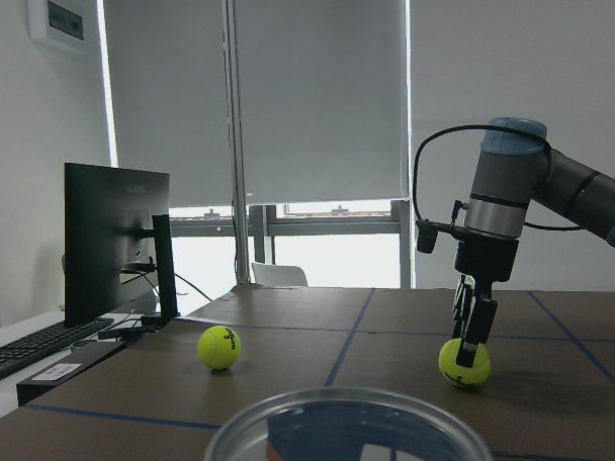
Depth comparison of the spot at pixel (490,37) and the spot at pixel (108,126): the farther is the spot at pixel (108,126).
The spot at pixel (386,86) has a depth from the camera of 2.4 meters.
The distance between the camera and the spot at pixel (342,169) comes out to 2.5 meters.
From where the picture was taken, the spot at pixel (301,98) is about 2.5 meters away.
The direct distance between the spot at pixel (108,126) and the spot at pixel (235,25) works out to 1.7 meters.
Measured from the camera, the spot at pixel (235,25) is 1.3 meters away.
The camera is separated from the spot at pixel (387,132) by 2.5 meters.
